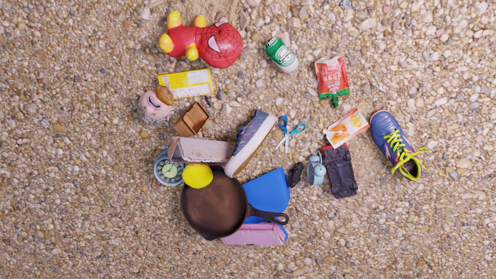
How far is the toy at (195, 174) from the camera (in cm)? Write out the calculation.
Opposite edges: (182, 176), (213, 176)
Physical size ≈ 9.6 cm
Size in the image = 213 − 182 = 31 px
Focal length ≈ 360 px
Distance = focal length × physical size ÷ size in the image = 360 × 9.6 ÷ 31 = 111.5 cm
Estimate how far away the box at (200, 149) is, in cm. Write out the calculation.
Opposite edges: (169, 148), (232, 154)
Physical size ≈ 18.7 cm
Size in the image = √((232 − 169)² + (154 − 148)²) = 63 px
Distance = focal length × physical size ÷ size in the image = 360 × 18.7 ÷ 63 = 106.9 cm
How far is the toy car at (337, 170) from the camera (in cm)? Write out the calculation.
Opposite edges: (330, 144), (343, 198)
Physical size ≈ 16.9 cm
Size in the image = √((343 − 330)² + (198 − 144)²) = 56 px
Distance = focal length × physical size ÷ size in the image = 360 × 16.9 ÷ 56 = 108.6 cm
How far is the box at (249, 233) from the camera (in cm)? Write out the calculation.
Opposite edges: (221, 238), (285, 238)
Physical size ≈ 21.3 cm
Size in the image = 285 − 221 = 64 px
Distance = focal length × physical size ÷ size in the image = 360 × 21.3 ÷ 64 = 119.8 cm
